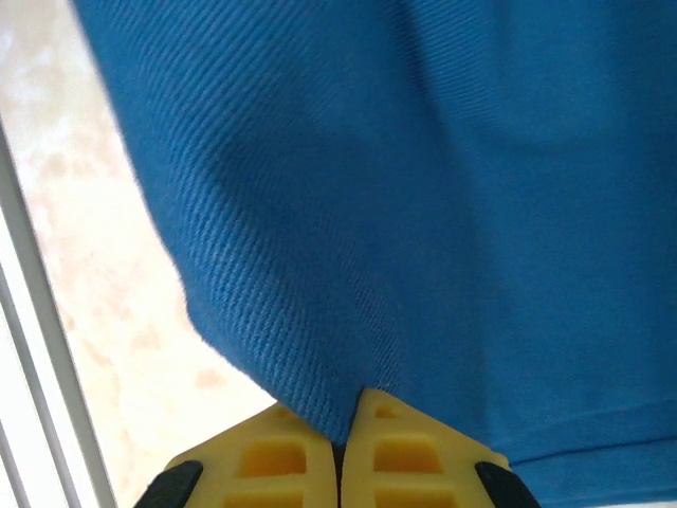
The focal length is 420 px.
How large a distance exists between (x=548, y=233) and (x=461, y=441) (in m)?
0.10

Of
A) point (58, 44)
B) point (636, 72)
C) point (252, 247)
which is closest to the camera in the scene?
point (252, 247)

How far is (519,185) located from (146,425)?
0.637 ft

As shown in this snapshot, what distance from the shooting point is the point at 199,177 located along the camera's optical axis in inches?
2.60

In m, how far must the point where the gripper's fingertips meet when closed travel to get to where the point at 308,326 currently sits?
0.03

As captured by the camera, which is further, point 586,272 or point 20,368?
point 20,368

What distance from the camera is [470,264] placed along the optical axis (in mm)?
150

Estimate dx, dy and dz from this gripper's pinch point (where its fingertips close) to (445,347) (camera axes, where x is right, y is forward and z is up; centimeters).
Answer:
(3.8, 5.5, 0.3)

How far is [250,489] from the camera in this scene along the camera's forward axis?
58 millimetres

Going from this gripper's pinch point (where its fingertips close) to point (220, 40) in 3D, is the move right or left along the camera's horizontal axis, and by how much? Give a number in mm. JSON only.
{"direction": "left", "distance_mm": 20}

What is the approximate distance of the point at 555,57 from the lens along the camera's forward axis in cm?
13.3

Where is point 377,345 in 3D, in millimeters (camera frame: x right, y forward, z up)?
(9, 101, -21)

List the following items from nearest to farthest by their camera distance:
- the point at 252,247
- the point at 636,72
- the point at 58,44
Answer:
the point at 252,247 → the point at 636,72 → the point at 58,44

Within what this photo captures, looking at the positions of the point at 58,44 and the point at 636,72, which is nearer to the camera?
the point at 636,72

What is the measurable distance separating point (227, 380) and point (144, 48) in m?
0.15

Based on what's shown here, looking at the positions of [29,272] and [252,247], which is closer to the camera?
[252,247]

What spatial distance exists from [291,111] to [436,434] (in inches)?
2.51

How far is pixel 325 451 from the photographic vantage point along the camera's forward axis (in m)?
0.07

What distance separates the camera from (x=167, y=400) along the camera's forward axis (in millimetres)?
192

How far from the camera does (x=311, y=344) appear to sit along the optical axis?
0.240 feet

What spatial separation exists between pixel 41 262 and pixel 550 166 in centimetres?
22.1

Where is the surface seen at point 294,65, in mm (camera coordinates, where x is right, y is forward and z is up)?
(-8, 77, 36)

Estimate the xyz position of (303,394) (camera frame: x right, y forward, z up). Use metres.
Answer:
(-0.006, 0.071, -0.023)

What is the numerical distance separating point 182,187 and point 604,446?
17.3cm

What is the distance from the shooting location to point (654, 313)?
0.477ft

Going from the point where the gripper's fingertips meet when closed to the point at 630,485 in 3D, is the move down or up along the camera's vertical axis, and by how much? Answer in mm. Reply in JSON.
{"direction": "down", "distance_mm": 48}

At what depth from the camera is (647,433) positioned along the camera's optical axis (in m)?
0.15
